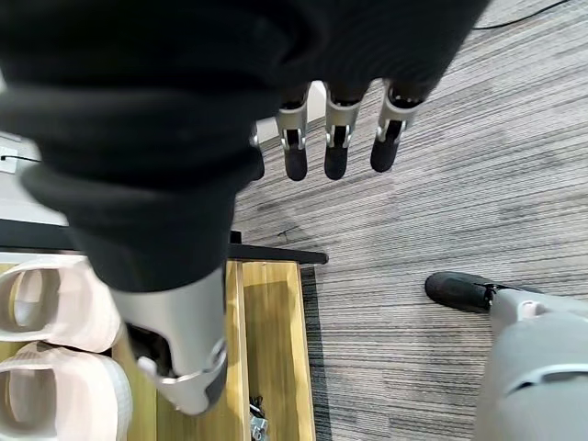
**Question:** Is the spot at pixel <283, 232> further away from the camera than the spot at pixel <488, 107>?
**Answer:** Yes

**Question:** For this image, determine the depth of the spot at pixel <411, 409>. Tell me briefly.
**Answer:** 22.4 in.

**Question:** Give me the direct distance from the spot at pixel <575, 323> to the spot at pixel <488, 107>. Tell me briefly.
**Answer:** Straight line: 19.0 in.

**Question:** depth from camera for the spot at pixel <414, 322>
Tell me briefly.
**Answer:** Estimated at 22.8 in.

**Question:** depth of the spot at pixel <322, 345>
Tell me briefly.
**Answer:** Looks like 26.9 in.

